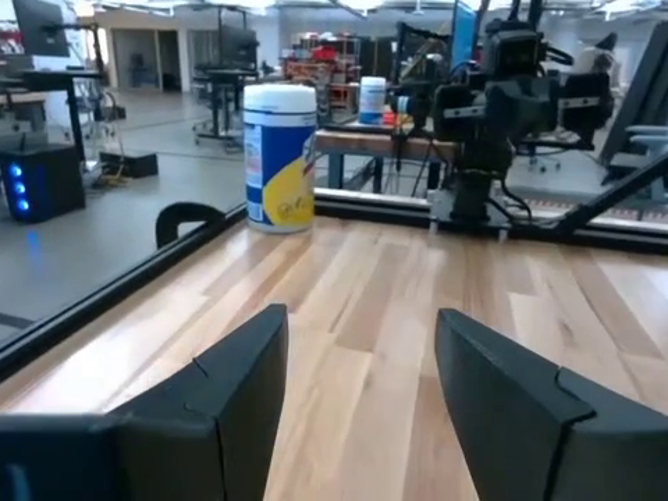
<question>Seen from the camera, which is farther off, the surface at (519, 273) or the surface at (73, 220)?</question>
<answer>The surface at (73, 220).</answer>
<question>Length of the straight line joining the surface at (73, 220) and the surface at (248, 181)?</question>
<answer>132.6 inches.</answer>
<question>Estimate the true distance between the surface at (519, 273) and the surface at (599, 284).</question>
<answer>3.7 inches.</answer>
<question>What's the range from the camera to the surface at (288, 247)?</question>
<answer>25.3 inches.</answer>
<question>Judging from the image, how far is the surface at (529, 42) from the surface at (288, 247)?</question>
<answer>15.3 inches.</answer>
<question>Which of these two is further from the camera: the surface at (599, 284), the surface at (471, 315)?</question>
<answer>The surface at (599, 284).</answer>
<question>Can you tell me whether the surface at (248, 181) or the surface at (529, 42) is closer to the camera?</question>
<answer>The surface at (529, 42).</answer>
